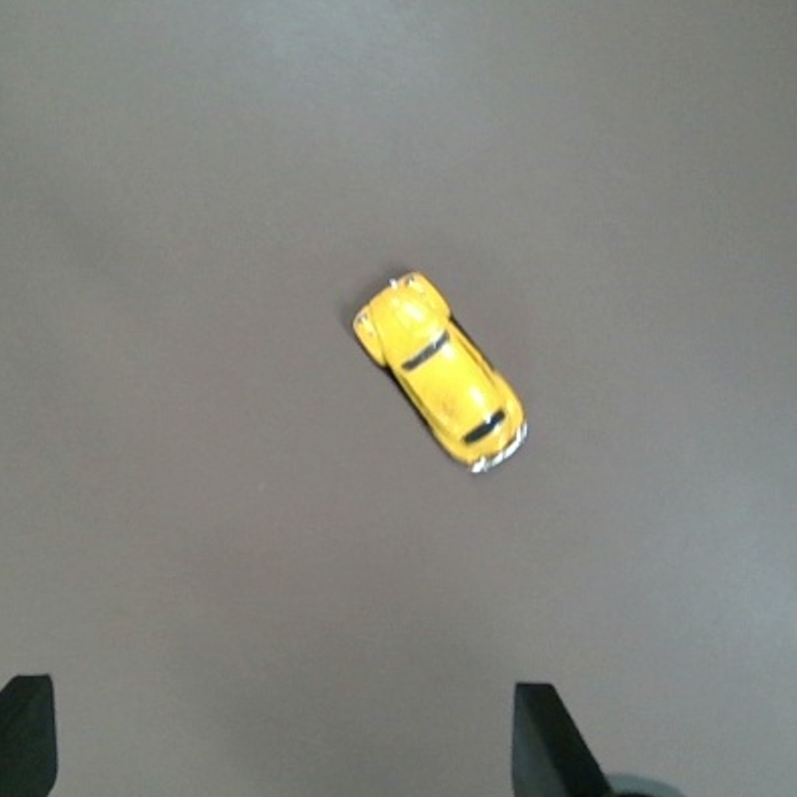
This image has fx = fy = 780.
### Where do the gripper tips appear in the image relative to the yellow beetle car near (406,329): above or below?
below

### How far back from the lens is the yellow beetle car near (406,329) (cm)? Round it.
39 cm

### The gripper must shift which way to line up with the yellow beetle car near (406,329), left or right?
right

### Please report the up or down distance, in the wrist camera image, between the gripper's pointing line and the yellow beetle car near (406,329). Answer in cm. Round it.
up: 7 cm

